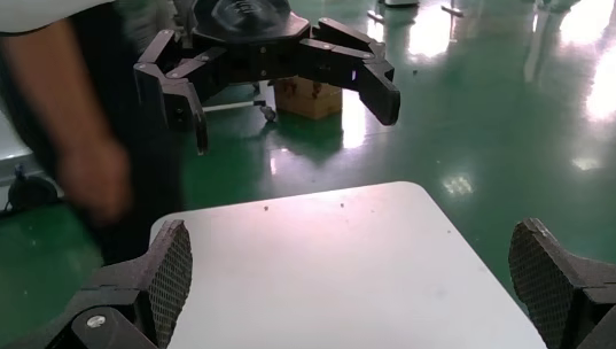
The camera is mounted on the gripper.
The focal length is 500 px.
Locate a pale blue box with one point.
not found

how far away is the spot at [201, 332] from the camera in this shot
2.5 ft

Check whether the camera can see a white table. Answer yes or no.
yes

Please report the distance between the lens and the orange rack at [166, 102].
not in the image

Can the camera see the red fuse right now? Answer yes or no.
no

